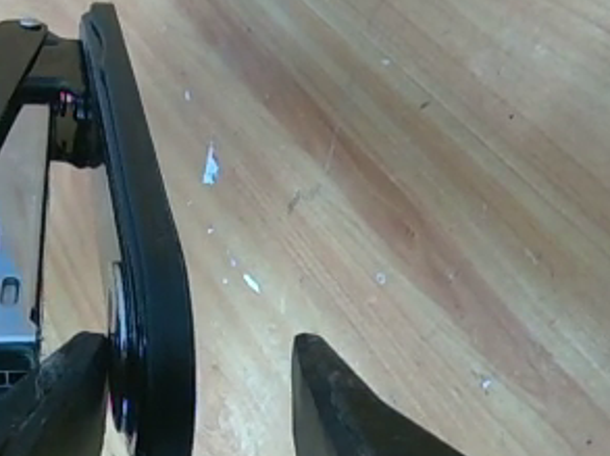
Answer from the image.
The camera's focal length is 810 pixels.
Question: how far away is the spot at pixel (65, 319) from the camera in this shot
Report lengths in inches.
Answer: 13.9 inches

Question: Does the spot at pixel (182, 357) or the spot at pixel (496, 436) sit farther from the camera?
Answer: the spot at pixel (496, 436)

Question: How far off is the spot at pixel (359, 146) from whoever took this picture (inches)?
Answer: 8.7 inches

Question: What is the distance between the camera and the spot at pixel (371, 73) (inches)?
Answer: 8.6 inches

